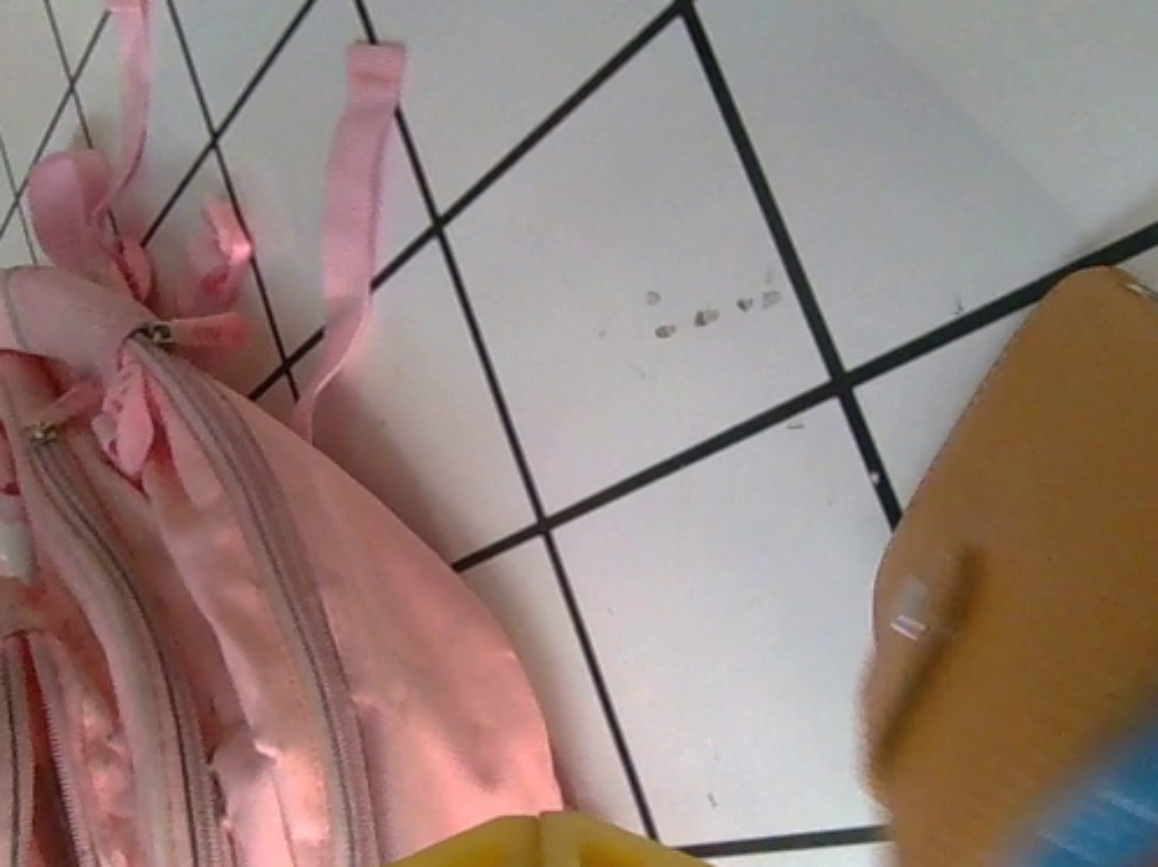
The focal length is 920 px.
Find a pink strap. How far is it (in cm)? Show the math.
Position in the image: (373, 66)
Opposite edges: (328, 385), (377, 44)
Apparent size = √((377 - 328)² + (385 - 44)²) = 345 px
True size ≈ 11.3 cm
Distance = focal length × true size / apparent size = 920 × 11.3 / 345 = 30.1 cm
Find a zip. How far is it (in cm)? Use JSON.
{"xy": [234, 455], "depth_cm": 28.0}
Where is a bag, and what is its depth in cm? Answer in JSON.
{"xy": [245, 695], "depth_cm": 23.8}
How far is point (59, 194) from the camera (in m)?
0.433
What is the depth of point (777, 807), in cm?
23.3
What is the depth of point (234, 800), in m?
0.242
